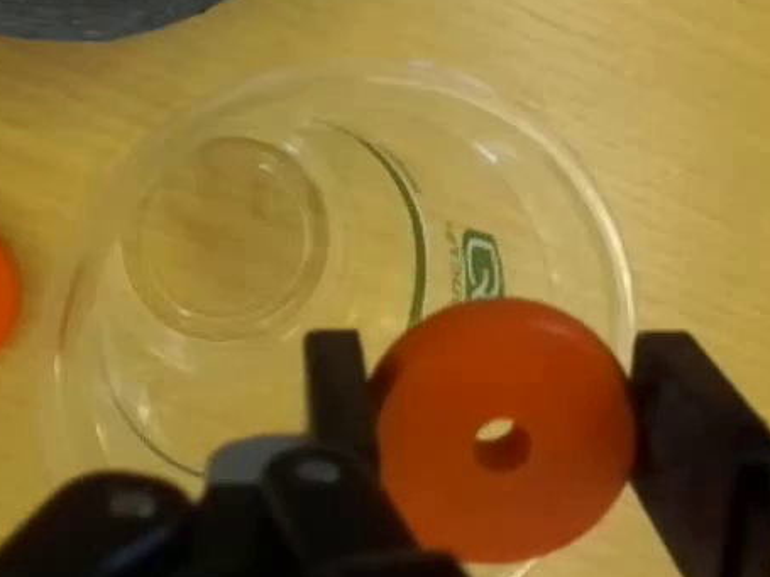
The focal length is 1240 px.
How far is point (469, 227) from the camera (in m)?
0.304
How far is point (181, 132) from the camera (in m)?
0.287
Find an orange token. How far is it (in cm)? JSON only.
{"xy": [503, 456], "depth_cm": 16.7}
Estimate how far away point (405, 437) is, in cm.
16.5
